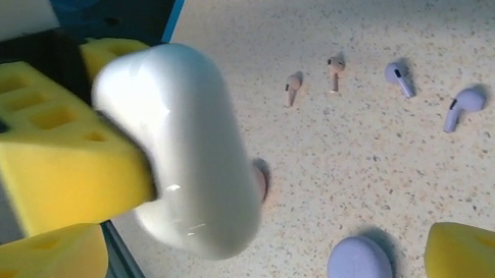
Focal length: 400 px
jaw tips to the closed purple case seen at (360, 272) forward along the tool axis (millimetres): 119
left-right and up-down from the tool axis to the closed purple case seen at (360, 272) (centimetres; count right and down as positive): (6.7, 15.3)
